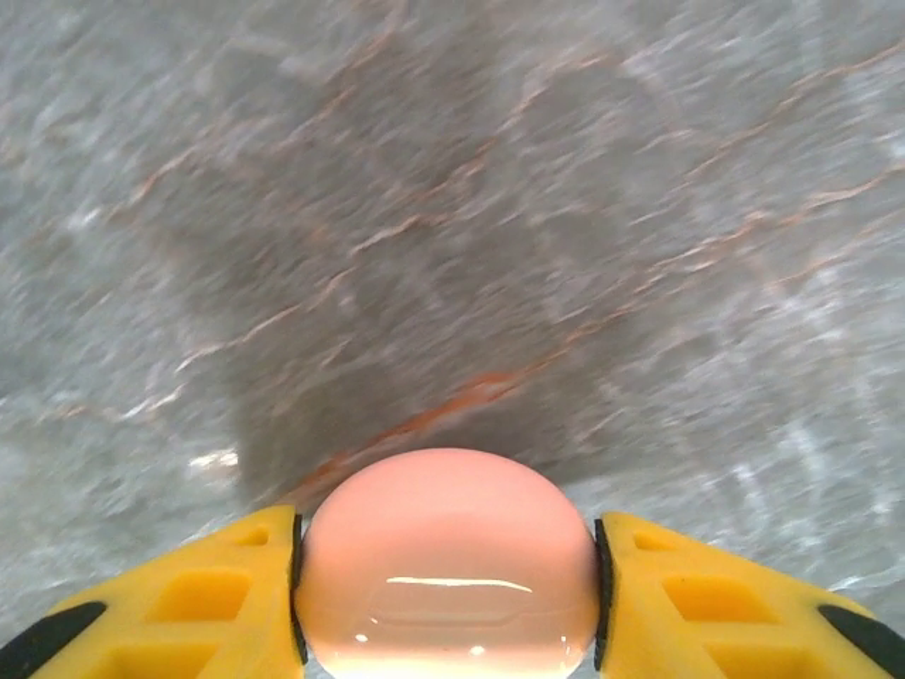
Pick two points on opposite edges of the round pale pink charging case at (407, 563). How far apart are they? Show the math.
Real size ≈ 4.3 cm
Endpoints: (303, 563), (596, 563)
Apparent size = 596 − 303 = 293 px
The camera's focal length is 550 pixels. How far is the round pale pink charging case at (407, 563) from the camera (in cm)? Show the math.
Distance from the camera = focal length × real size ÷ apparent size = 550 × 4.3 ÷ 293 = 8.1 cm
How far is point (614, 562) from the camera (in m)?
0.08
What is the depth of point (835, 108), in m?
0.09
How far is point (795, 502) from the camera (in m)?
0.12
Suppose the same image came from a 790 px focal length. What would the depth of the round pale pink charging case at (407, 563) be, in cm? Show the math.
Distance from the camera = focal length × real size ÷ apparent size = 790 × 4.3 ÷ 293 = 11.6 cm
